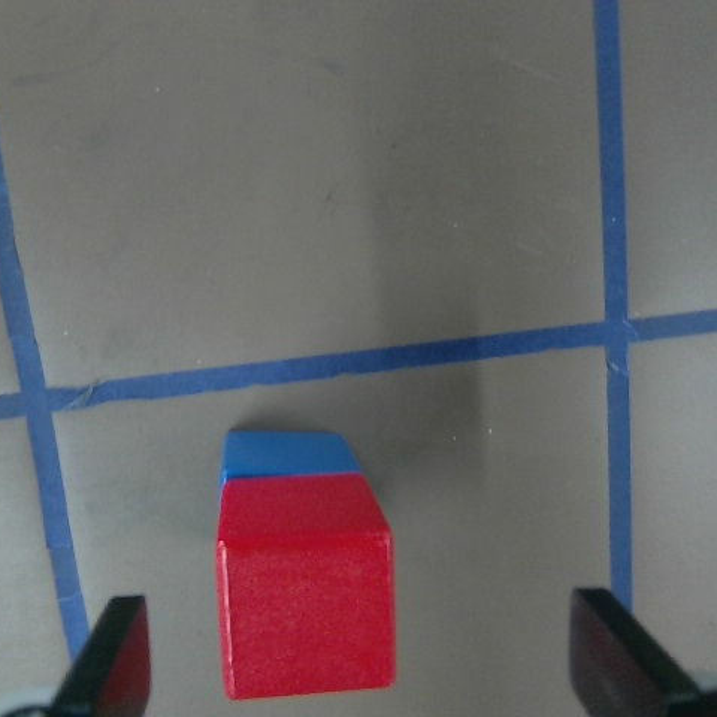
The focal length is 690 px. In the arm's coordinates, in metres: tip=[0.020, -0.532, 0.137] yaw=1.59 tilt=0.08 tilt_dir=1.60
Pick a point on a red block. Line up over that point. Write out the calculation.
Red block: at (305, 544)
Where the gripper would land: (336, 552)
Offset right in the picture ≈ -0.009 m
Offset up in the picture ≈ 0.002 m
Picture right, in the arm's axes = (cos(yaw), sin(yaw)) = (cos(1.59), sin(1.59)) = (-0.019, 1.000)
Picture up, in the arm's axes = (-sin(yaw), cos(yaw)) = (-1.000, -0.019)
Move = offset right × picture right + offset up × picture up = -0.009 × (-0.019, 1.000) + 0.002 × (-1.000, -0.019) = (-0.002, -0.009) m
New position = tip + move = (0.020, -0.532) + (-0.002, -0.009) = (0.018, -0.541) m
Length of the move = √((-0.002)² + (-0.009)²) = 0.009 m
Lined up to begin with (within 0.02 m)? 0.009 < 0.02, so yes
